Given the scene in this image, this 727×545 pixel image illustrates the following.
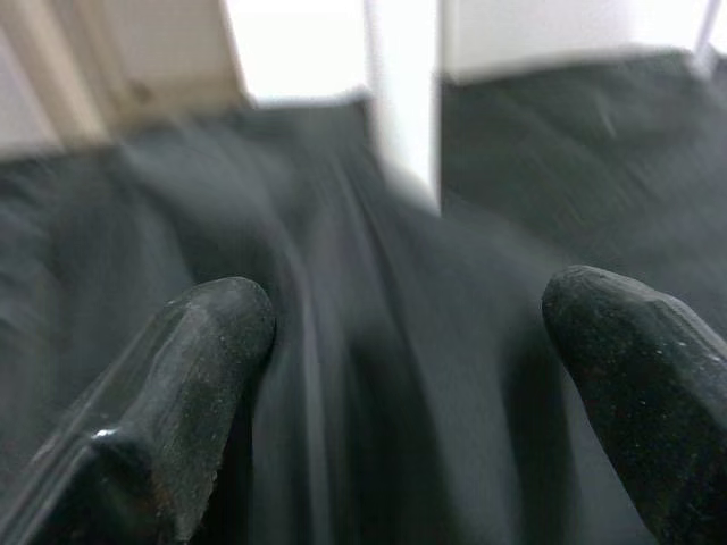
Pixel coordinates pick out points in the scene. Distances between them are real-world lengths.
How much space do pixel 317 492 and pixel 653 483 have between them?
0.06 meters

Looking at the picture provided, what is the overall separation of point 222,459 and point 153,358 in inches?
0.96

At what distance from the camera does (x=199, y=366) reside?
0.07m

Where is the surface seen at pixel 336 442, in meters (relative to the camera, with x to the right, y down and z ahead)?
(-0.007, 0.035, 0.095)

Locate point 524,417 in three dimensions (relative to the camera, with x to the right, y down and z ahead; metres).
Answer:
(0.032, 0.030, 0.095)

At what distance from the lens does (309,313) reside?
111 mm

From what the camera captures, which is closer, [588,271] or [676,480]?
[676,480]

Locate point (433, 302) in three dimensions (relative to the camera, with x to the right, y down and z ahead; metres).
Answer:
(0.016, 0.008, 0.113)

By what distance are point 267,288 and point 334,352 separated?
23mm

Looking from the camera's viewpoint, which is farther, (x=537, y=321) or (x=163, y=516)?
(x=537, y=321)

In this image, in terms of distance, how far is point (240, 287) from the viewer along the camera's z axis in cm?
9.1

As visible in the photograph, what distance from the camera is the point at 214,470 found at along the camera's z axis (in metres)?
0.07

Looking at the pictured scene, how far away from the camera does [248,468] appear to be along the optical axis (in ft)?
0.28

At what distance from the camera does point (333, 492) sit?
0.301 feet

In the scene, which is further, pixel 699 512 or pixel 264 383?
pixel 264 383

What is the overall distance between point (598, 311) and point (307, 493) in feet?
0.21

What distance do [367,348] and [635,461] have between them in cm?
5.6

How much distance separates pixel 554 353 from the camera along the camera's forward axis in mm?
102

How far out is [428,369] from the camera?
0.334 feet

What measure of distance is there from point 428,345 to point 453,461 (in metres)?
0.03

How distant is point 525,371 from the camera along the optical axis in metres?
0.10
